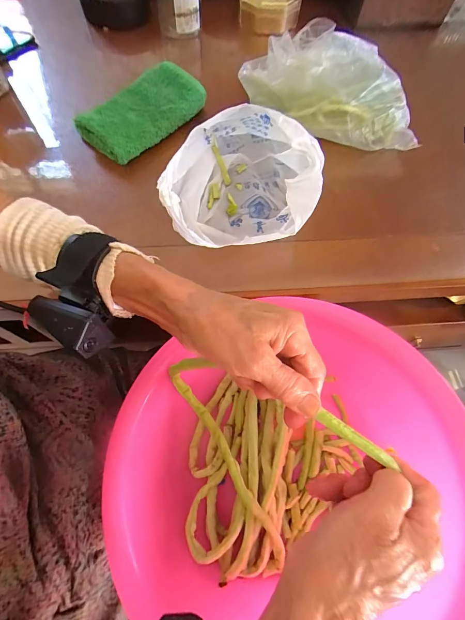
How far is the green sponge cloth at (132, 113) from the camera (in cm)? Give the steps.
Opposite edges: (90, 147), (195, 78)
Physical size ~ 19.5 cm
Apparent size = sqrt((195 - 90)**2 + (147 - 78)**2) = 126 px
Focal length ~ 310 px
Distance = focal length * physical size / apparent size = 310 * 19.5 / 126 = 48.0 cm
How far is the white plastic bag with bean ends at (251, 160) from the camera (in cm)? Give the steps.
Opposite edges: (157, 181), (323, 181)
Physical size ~ 20.7 cm
Apparent size = 323 - 157 = 166 px
Distance = focal length * physical size / apparent size = 310 * 20.7 / 166 = 38.7 cm
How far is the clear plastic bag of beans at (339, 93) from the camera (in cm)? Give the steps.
Opposite edges: (250, 60), (414, 148)
Physical size ~ 29.2 cm
Apparent size = sqrt((414 - 250)**2 + (148 - 60)**2) = 186 px
Distance = focal length * physical size / apparent size = 310 * 29.2 / 186 = 48.7 cm
